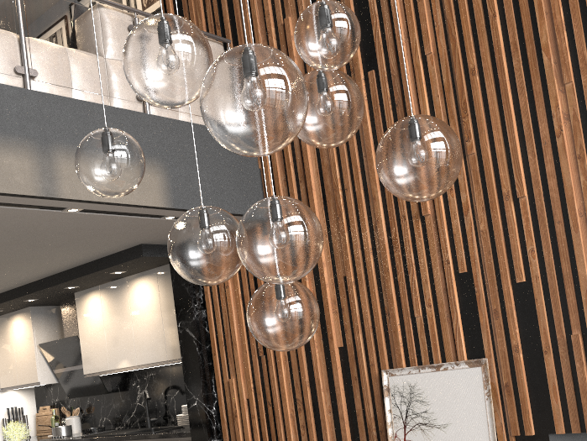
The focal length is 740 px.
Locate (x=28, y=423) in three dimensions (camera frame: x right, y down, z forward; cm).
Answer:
(-305, 232, 818)

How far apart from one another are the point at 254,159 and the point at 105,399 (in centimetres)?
346

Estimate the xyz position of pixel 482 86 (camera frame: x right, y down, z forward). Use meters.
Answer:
(1.07, -0.74, 4.31)

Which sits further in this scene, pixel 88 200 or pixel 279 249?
pixel 88 200

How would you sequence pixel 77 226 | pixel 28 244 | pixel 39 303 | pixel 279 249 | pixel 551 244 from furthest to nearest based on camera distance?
1. pixel 39 303
2. pixel 28 244
3. pixel 77 226
4. pixel 551 244
5. pixel 279 249

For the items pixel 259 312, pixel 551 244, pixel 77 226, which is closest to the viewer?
pixel 259 312

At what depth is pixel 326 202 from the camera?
501cm

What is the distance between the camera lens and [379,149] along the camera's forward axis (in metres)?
2.07

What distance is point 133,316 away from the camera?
646cm

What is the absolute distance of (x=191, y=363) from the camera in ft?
18.4

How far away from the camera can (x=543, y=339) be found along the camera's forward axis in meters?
3.93

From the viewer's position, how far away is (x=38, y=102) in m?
4.15

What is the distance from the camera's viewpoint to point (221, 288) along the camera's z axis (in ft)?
18.4

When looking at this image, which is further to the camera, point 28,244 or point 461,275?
point 28,244

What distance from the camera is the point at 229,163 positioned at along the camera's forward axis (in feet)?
17.0

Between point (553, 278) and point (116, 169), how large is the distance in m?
2.76

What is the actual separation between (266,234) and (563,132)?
2.57m

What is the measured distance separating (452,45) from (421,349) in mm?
1785

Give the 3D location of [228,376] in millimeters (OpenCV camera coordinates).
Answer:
(-497, 1196, 5539)

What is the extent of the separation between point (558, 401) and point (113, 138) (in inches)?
115

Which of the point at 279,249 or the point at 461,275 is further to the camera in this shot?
the point at 461,275

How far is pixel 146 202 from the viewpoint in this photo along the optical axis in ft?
14.9

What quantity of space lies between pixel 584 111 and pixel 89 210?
2839 millimetres
